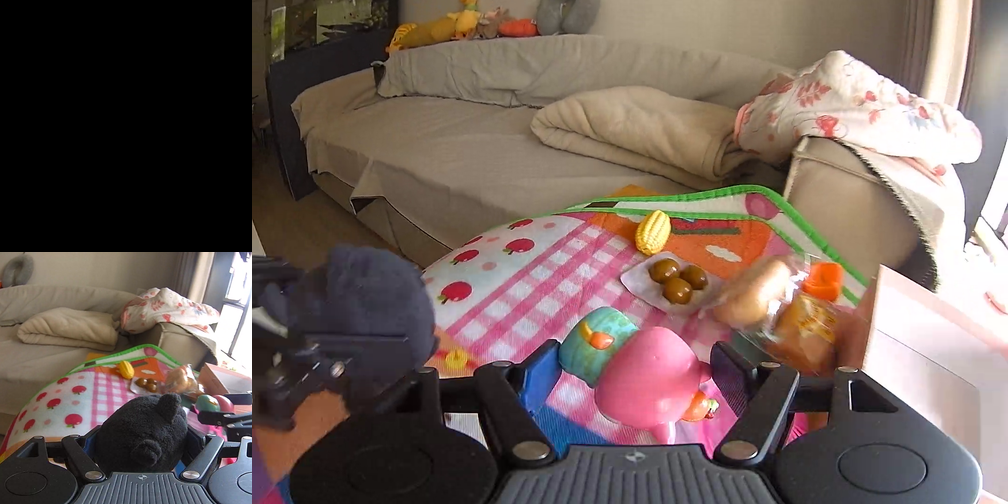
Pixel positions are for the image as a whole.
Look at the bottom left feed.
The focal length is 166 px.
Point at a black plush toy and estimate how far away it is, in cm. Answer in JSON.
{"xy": [143, 429], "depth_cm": 9.7}
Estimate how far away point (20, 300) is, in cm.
74.8
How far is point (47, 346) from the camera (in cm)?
59.8
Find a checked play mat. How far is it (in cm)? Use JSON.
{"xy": [102, 396], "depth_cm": 31.6}
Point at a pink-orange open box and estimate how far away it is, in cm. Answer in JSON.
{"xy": [225, 378], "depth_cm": 48.4}
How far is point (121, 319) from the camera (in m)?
0.618
